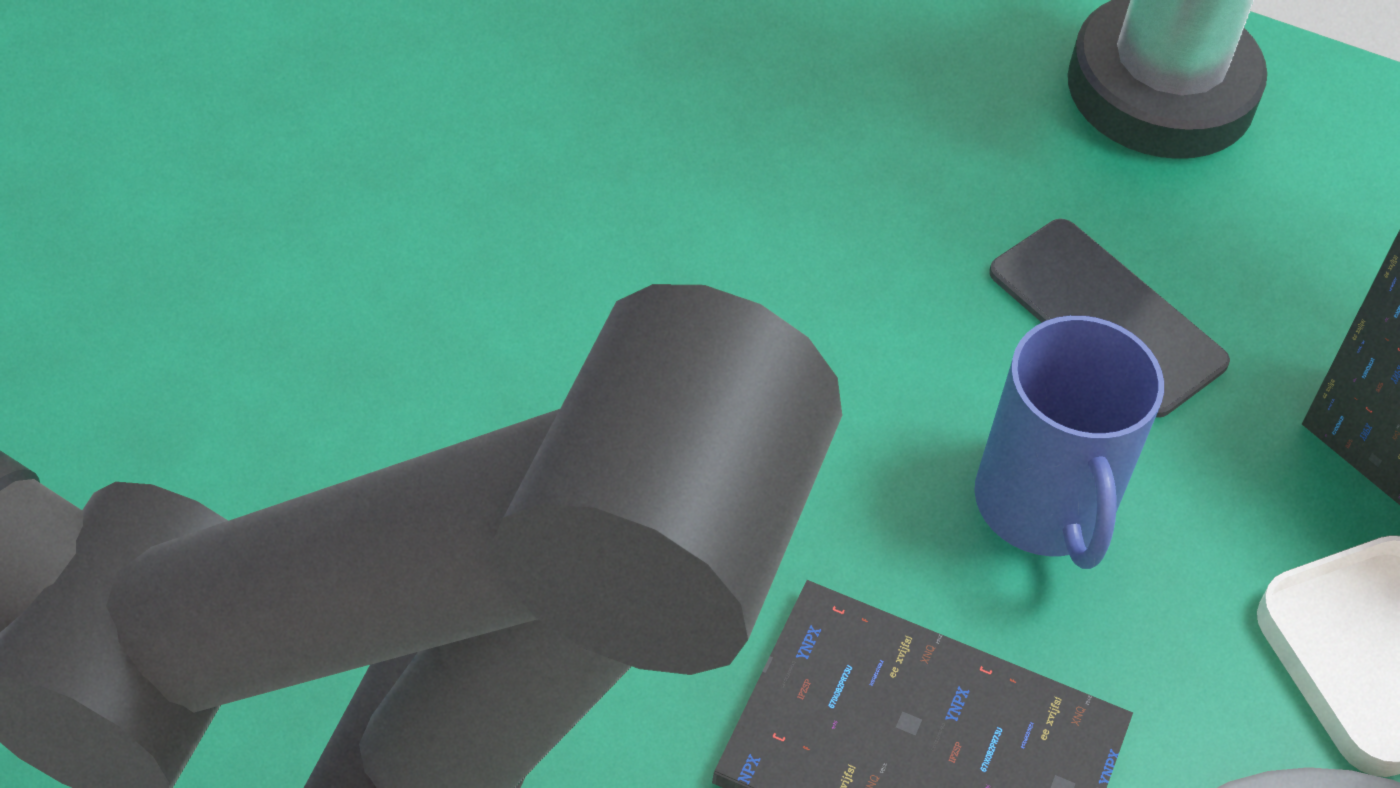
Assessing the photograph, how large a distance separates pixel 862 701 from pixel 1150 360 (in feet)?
0.77

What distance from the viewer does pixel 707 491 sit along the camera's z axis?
2.143ft

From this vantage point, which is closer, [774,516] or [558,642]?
[774,516]

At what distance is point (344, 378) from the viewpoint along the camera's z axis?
1236 millimetres

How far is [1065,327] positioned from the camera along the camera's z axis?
1156mm

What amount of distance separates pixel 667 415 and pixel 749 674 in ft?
1.63

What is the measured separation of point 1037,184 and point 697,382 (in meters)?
0.73

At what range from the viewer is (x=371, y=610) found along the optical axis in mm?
736

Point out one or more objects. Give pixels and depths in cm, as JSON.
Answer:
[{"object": "book", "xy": [909, 712], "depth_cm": 111.9}, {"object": "mug", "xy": [1058, 465], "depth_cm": 113.1}]

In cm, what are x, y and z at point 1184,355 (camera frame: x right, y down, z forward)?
(28.7, -2.3, 127.9)

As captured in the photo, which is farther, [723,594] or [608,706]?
[608,706]

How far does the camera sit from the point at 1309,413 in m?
1.25

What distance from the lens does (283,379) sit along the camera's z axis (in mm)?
1232

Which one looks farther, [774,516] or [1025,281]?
[1025,281]

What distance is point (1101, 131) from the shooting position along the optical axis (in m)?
1.39

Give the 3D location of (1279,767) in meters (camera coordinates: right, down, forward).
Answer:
(0.303, 0.195, 1.129)

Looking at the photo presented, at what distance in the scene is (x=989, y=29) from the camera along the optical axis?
144.5 centimetres

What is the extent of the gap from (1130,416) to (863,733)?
0.761 ft
